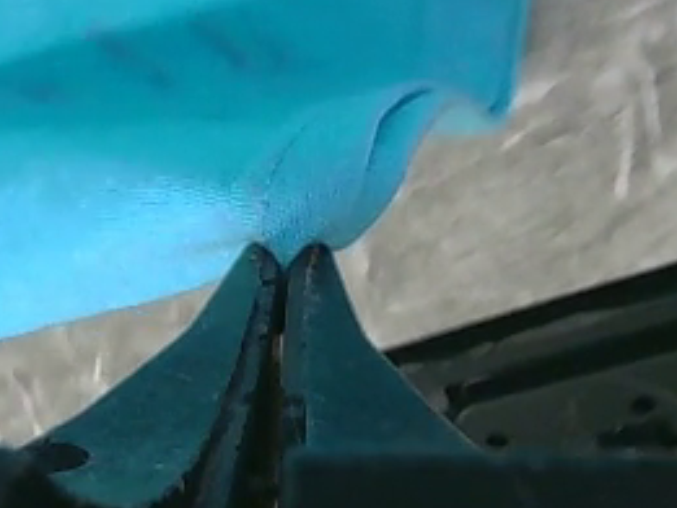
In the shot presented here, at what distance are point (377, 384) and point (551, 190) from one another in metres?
0.16

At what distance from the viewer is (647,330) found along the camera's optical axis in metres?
0.26

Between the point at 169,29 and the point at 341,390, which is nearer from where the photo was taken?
the point at 341,390

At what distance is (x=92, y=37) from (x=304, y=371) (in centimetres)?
15.3

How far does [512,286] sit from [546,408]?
0.04 meters

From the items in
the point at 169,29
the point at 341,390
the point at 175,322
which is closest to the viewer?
the point at 341,390

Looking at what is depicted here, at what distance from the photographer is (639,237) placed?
24.9cm

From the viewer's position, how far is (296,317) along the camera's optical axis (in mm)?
114

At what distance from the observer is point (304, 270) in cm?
13.1

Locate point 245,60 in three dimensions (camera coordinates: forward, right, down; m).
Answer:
(0.227, -0.021, -0.044)

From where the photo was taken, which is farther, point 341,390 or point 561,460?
point 341,390

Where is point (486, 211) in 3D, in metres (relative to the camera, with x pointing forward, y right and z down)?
(0.249, 0.036, -0.011)

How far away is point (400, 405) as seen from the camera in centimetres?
8.9

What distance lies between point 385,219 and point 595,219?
5.1 cm

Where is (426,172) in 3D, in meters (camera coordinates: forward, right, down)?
(0.243, 0.021, -0.020)

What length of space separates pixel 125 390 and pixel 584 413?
0.670 ft

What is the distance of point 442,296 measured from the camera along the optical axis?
0.27 m

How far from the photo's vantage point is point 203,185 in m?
0.24

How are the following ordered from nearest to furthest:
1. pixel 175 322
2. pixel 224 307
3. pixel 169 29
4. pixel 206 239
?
pixel 224 307 < pixel 169 29 < pixel 206 239 < pixel 175 322

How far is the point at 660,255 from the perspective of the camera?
25.2 centimetres

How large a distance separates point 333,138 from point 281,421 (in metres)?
0.14

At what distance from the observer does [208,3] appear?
8.62 inches
